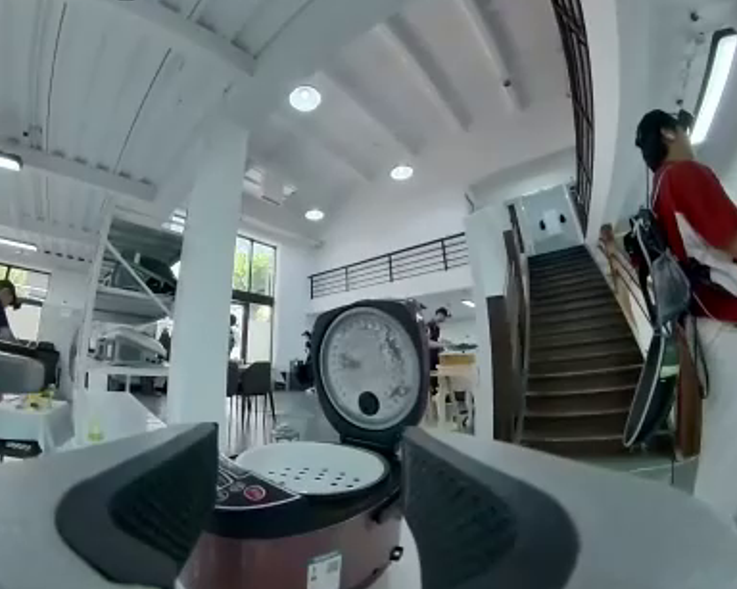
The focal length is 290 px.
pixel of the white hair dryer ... not in the image
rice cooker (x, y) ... 285,540
